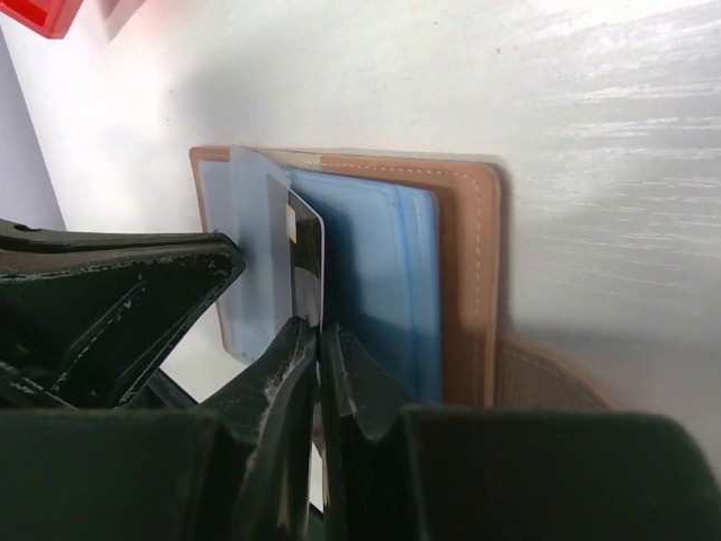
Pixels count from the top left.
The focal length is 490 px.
Prompt: If I'm looking through this camera, how far away is the spot at (506,204)? Answer in inches.
Response: about 4.2 in

Prompt: If I'm looking through this camera, how far away is the spot at (602,282)? Answer in inches.
Response: about 3.8 in

Prompt: If I'm looking through this camera, how far away is the spot at (130,145)? Answer in inches.
Response: about 11.7 in

Prompt: If I'm looking through this camera, how far away is the spot at (614,361)? Answer in inches.
Response: about 3.9 in

Prompt: If I'm looking through this camera, how far away is the spot at (510,118)? Answer in inches.
Response: about 4.0 in

